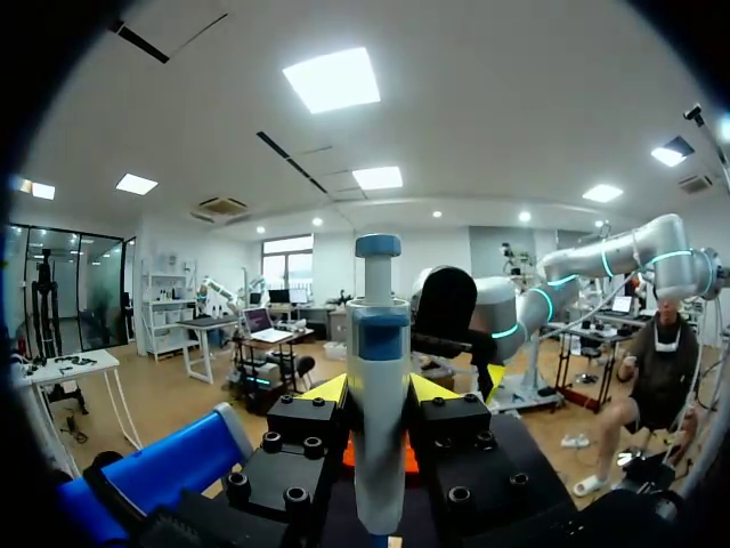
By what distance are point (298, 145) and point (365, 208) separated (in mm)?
2076

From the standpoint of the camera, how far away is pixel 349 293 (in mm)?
5492

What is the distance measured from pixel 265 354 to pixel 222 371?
79.8 centimetres

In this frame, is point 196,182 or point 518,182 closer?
point 196,182

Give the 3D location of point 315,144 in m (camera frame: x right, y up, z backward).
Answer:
(-0.636, 1.452, -2.130)

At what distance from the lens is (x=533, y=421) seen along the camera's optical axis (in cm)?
152.2

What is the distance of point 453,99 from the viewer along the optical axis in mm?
1471

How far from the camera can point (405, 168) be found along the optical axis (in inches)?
110.01

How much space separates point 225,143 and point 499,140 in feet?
9.179

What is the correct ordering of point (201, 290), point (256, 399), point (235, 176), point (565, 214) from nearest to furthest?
point (256, 399) → point (201, 290) → point (235, 176) → point (565, 214)

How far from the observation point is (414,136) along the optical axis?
2.085 metres

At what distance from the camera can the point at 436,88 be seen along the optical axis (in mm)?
1356

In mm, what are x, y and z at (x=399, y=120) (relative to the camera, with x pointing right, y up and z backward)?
(202, 1492, -1815)

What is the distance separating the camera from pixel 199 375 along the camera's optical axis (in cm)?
233.7

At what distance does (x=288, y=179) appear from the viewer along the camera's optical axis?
286.4cm

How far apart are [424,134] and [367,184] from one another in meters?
1.291

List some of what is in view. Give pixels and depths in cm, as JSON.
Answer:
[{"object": "pipette", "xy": [380, 401], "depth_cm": 8.1}]

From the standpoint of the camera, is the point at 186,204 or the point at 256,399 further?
the point at 186,204
